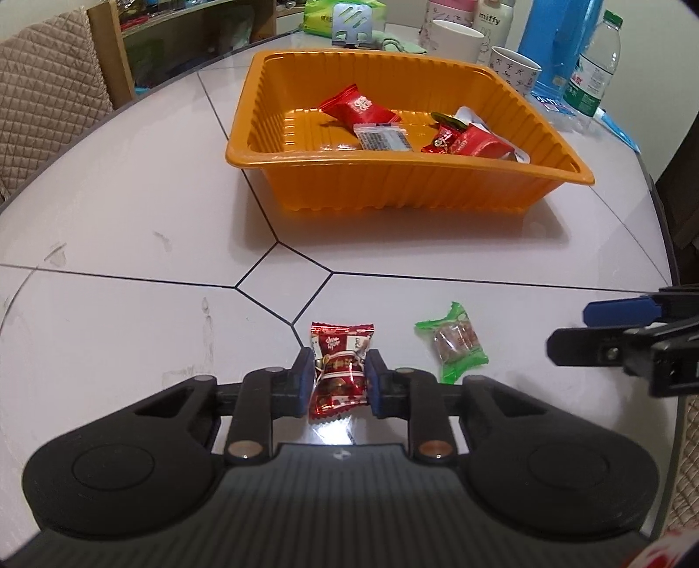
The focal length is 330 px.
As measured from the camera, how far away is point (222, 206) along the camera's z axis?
0.235 metres

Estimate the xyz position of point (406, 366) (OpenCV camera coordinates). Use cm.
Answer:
(3.7, 5.1, 17.8)

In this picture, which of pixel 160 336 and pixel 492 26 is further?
pixel 492 26

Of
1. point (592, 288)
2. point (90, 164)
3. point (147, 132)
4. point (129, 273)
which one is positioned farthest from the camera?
point (147, 132)

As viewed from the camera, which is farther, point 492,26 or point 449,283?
point 492,26

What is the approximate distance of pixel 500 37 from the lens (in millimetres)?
402

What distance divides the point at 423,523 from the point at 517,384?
0.548 feet

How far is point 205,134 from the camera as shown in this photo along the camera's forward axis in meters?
0.290

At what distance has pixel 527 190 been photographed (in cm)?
22.3

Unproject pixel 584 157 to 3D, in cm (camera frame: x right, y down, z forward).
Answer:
(34.7, -16.9, 34.7)

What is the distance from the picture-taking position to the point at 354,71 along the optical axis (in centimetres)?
29.6

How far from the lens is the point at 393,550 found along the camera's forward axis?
1.38 inches

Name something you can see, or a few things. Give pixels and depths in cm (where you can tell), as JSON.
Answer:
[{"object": "blue container", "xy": [563, 44], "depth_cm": 34.1}, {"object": "water bottle", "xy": [596, 71]}, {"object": "orange tray", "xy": [406, 184], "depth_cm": 20.8}, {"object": "patterned cup", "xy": [512, 71], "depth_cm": 36.3}, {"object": "green-wrapped snack", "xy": [455, 344], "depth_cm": 16.9}, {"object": "red snack packet", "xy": [337, 371], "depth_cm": 15.2}]

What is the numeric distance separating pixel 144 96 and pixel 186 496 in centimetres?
49.4

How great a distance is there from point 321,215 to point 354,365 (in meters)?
0.122

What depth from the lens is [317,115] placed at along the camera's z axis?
313 mm

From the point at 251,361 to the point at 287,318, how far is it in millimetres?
33

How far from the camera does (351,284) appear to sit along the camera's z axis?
0.205 meters
